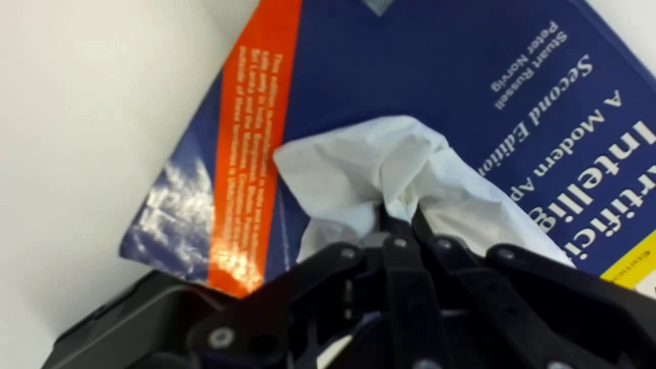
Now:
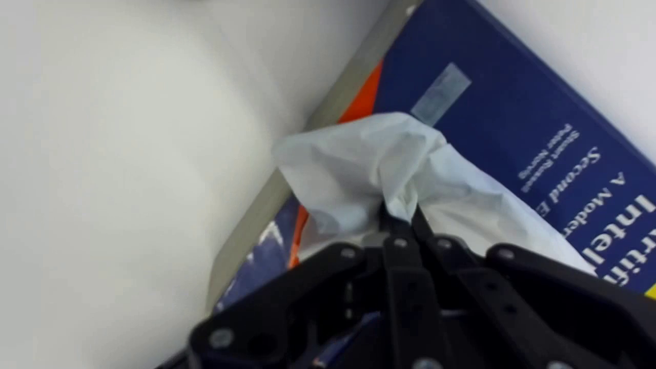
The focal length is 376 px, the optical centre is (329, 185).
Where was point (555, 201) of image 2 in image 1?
[537, 122]
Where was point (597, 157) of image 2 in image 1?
[590, 67]
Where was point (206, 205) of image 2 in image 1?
[133, 121]
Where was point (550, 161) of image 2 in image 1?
[532, 69]
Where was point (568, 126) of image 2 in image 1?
[555, 23]
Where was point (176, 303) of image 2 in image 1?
[107, 235]
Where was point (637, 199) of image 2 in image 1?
[636, 125]
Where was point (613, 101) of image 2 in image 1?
[618, 15]
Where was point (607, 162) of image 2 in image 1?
[601, 75]
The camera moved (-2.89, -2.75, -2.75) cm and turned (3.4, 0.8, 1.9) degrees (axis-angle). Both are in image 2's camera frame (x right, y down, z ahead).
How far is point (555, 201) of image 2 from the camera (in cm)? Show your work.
In image 1: (537, 122)
Lens distortion: small
Corrected for the turn = (537, 122) rotated by (-3.4, -0.8, -1.9) degrees = (527, 138)
Shift in y = 138 − 201 = -63 px
Pixels from centre = 138 − 185 = -47 px
Depth = (focal length × move down − pixels from centre × move ahead) ÷ shift = (376 × (-2.75) − (-47) × (-2.75)) ÷ (-63) = (-1034 − 129.25) ÷ (-63) = -1163.25 ÷ (-63) = 18.5 cm
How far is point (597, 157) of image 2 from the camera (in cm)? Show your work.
In image 1: (590, 67)
Lens distortion: small
Corrected for the turn = (590, 67) rotated by (-3.4, -0.8, -1.9) degrees = (574, 84)
Shift in y = 84 − 157 = -73 px
Pixels from centre = 84 − 185 = -101 px
Depth = (focal length × move down − pixels from centre × move ahead) ÷ shift = (376 × (-2.75) − (-101) × (-2.75)) ÷ (-73) = (-1034 − 277.75) ÷ (-73) = -1311.75 ÷ (-73) = 18.0 cm
